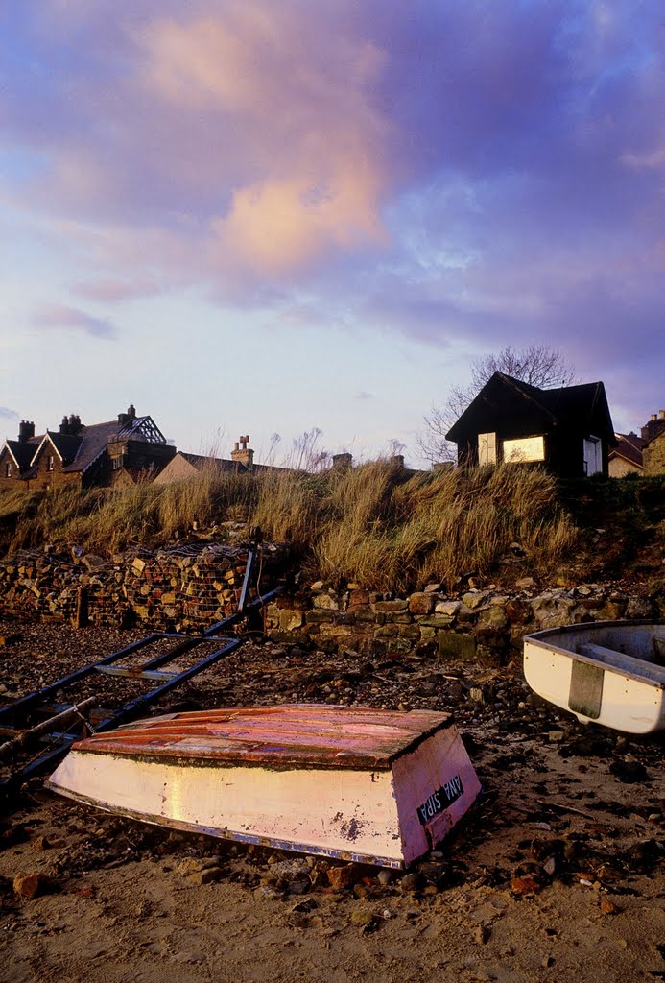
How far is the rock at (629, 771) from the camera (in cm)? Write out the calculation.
Edges: (609, 770), (647, 772)
True size ~ 23.5 cm
Size in pixels = sqrt((647 - 609)**2 + (772 - 770)**2) = 38 px
Focal length ~ 630 px
Distance from the camera = focal length * true size / size in pixels = 630 * 23.5 / 38 = 389.6 cm
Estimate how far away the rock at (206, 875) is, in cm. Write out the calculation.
Edges: (189, 882), (222, 869)
True size ~ 16.4 cm
Size in pixels = sqrt((222 - 189)**2 + (882 - 869)**2) = 35 px
Distance from the camera = focal length * true size / size in pixels = 630 * 16.4 / 35 = 295.2 cm
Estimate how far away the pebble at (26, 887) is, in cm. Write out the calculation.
Edges: (13, 881), (44, 881)
True size ~ 13.6 cm
Size in pixels = 44 - 13 = 31 px
Distance from the camera = focal length * true size / size in pixels = 630 * 13.6 / 31 = 276.4 cm
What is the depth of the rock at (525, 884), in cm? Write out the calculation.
Edges: (510, 888), (541, 884)
True size ~ 13.1 cm
Size in pixels = sqrt((541 - 510)**2 + (888 - 884)**2) = 31 px
Distance from the camera = focal length * true size / size in pixels = 630 * 13.1 / 31 = 266.2 cm
